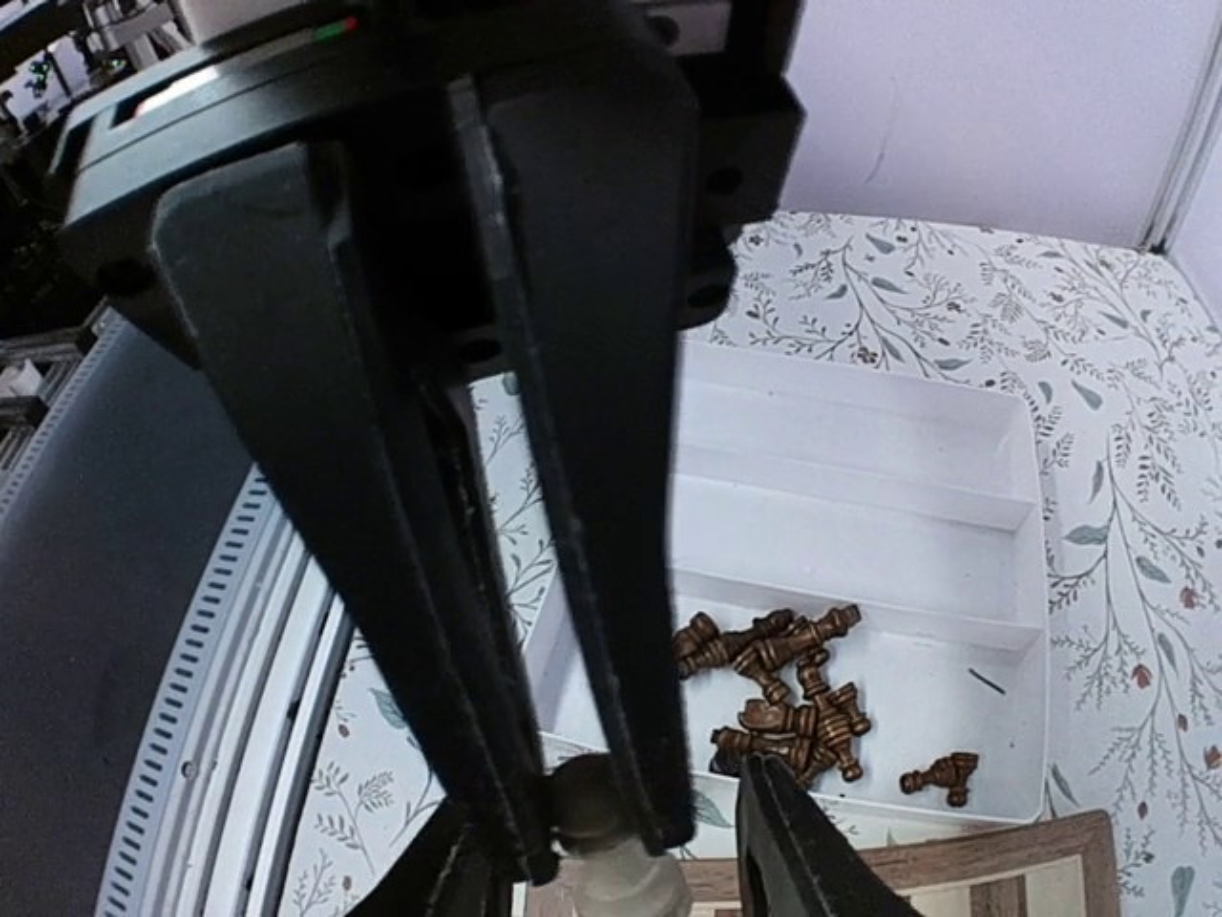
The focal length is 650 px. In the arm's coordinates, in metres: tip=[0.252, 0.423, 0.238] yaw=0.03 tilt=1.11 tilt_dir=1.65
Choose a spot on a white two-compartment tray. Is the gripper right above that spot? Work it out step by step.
White two-compartment tray: pixel (833, 486)
Where the gripper would land: (622, 787)
Gap right in the picture ≈ 0.108 m
Gap up in the picture ≈ 0.196 m
Picture right, in the arm's axes = (cos(yaw), sin(yaw)) = (cos(0.03), sin(0.03)) = (1.000, 0.030)
Picture up, in the arm's axes = (-sin(yaw), cos(yaw)) = (-0.030, 1.000)
Move = gap right × picture right + gap up × picture up = 0.108 × (1.000, 0.030) + 0.196 × (-0.030, 1.000) = (0.102, 0.199) m
New position = tip + move = (0.252, 0.423) + (0.102, 0.199) = (0.354, 0.622) m
Distance to move = √(0.102² + 0.199²) = 0.224 m
Lined up (within 0.02 m)? 0.224 ≥ 0.02, so no
